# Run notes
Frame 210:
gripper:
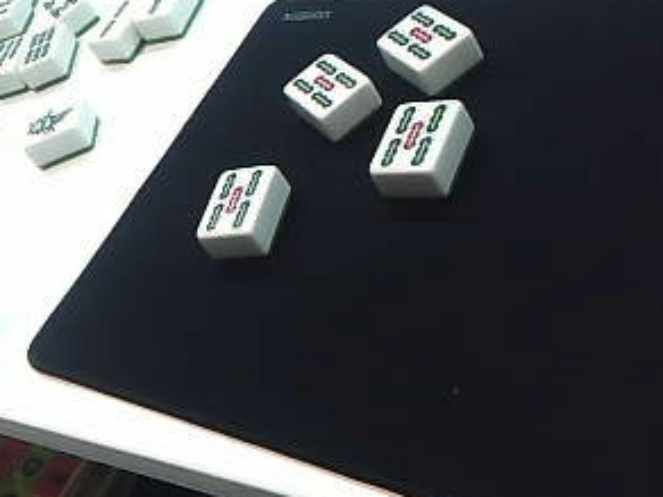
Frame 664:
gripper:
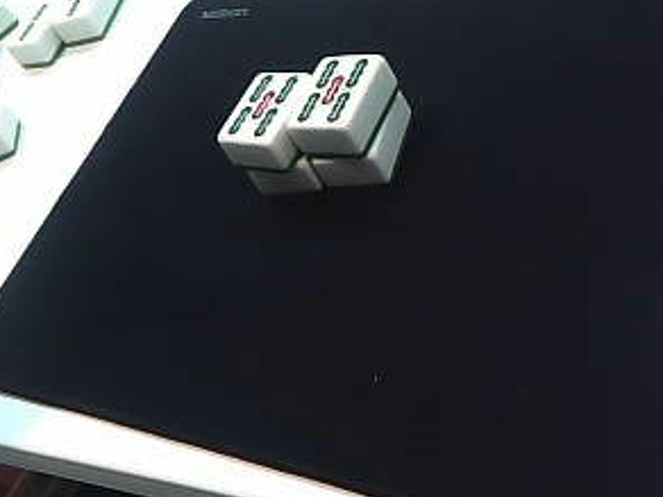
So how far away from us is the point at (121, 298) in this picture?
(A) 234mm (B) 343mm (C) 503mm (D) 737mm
C
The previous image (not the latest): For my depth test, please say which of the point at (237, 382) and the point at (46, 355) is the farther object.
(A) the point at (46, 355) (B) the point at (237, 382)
A
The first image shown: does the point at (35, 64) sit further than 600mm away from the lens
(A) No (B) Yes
B
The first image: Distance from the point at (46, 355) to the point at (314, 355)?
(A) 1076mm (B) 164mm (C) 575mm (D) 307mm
B
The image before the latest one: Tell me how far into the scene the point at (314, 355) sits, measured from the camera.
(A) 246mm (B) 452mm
B
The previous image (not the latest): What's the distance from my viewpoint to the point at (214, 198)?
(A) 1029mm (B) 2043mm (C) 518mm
C
